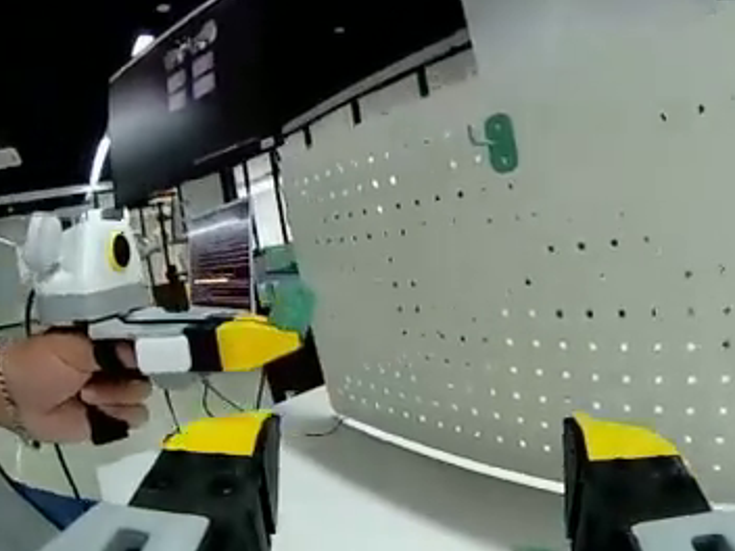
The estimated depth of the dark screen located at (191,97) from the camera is 31.2 inches.
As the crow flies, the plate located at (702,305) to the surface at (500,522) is 9.7 inches.
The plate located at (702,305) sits 9.0 inches from the camera.
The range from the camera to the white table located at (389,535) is 13.9 inches.
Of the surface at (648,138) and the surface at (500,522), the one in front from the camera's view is the surface at (648,138).
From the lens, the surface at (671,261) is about 9.4 inches away.
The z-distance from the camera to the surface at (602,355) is 11.6 inches.
